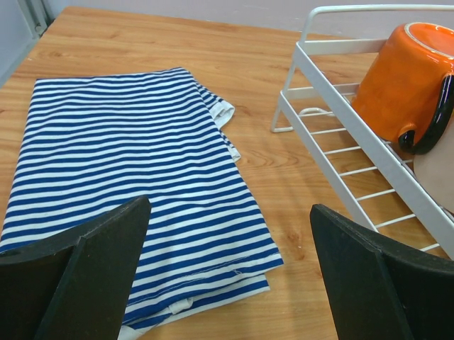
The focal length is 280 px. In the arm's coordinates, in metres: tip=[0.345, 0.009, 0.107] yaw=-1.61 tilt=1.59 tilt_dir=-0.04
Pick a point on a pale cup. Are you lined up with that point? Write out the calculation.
Pale cup: at (438, 174)
Going straight down, the gripper lands at: (218, 267)
Error right in the picture ≈ 0.177 m
Error up in the picture ≈ 0.070 m
Picture right, in the arm's axes = (cos(yaw), sin(yaw)) = (cos(-1.61), sin(-1.61)) = (-0.039, -0.999)
Picture up, in the arm's axes = (-sin(yaw), cos(yaw)) = (0.999, -0.039)
Move = error right * picture right + error up * picture up = 0.177 * (-0.039, -0.999) + 0.070 * (0.999, -0.039) = (0.063, -0.180) m
Goal = tip + move = (0.345, 0.009) + (0.063, -0.180) = (0.408, -0.171) m
Distance to move = sqrt(0.063^2 + (-0.180)^2) = 0.191 m
Lined up (within 0.02 m)? 0.191 >= 0.02, so no
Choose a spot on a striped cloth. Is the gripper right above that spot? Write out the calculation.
Striped cloth: at (128, 162)
Going straight down, the gripper lands at: (218, 267)
Error right in the picture ≈ -0.092 m
Error up in the picture ≈ 0.093 m
Picture right, in the arm's axes = (cos(yaw), sin(yaw)) = (cos(-1.61), sin(-1.61)) = (-0.039, -0.999)
Picture up, in the arm's axes = (-sin(yaw), cos(yaw)) = (0.999, -0.039)
Move = error right * picture right + error up * picture up = -0.092 * (-0.039, -0.999) + 0.093 * (0.999, -0.039) = (0.096, 0.088) m
Goal = tip + move = (0.345, 0.009) + (0.096, 0.088) = (0.441, 0.097) m
Distance to move = sqrt(0.096^2 + 0.088^2) = 0.130 m
Lined up (within 0.02 m)? 0.130 >= 0.02, so no
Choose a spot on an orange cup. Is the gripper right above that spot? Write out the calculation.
Orange cup: at (401, 78)
Going straight down, the gripper lands at: (218, 267)
Error right in the picture ≈ 0.146 m
Error up in the picture ≈ 0.139 m
Picture right, in the arm's axes = (cos(yaw), sin(yaw)) = (cos(-1.61), sin(-1.61)) = (-0.039, -0.999)
Picture up, in the arm's axes = (-sin(yaw), cos(yaw)) = (0.999, -0.039)
Move = error right * picture right + error up * picture up = 0.146 * (-0.039, -0.999) + 0.139 * (0.999, -0.039) = (0.133, -0.151) m
Goal = tip + move = (0.345, 0.009) + (0.133, -0.151) = (0.478, -0.142) m
Distance to move = sqrt(0.133^2 + (-0.151)^2) = 0.201 m
Lined up (within 0.02 m)? 0.201 >= 0.02, so no
